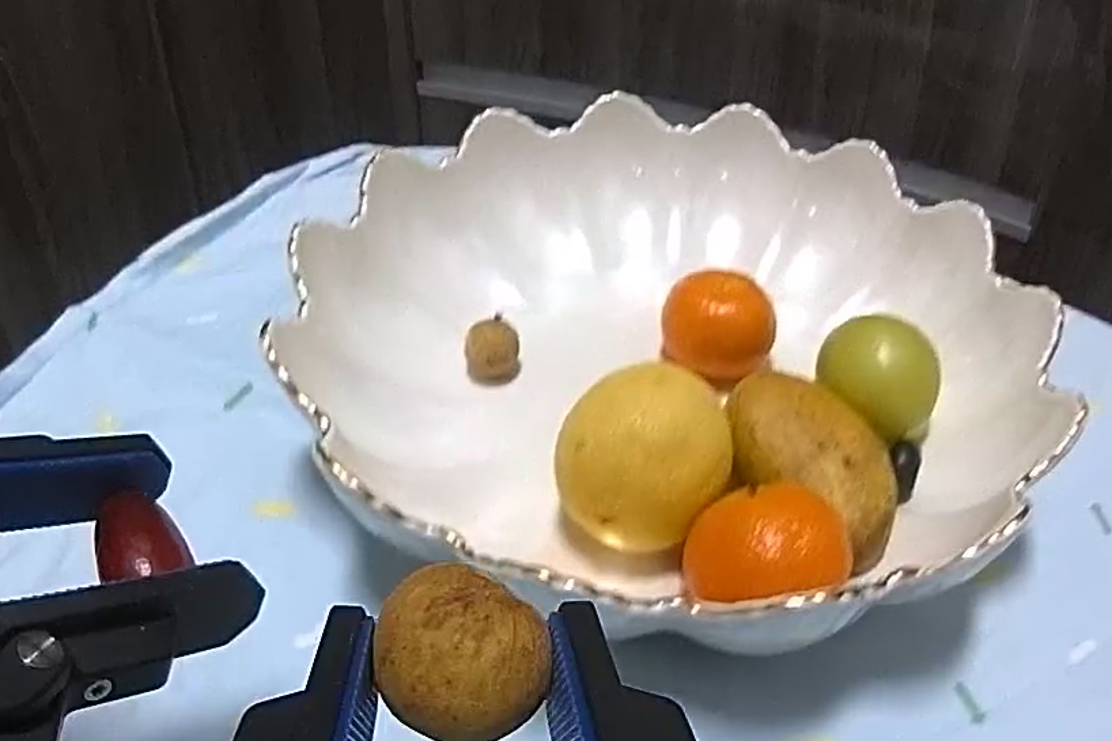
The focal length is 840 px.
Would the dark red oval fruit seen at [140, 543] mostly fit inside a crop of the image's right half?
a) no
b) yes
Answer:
a
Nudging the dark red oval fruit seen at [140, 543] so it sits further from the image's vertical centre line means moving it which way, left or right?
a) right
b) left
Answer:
b
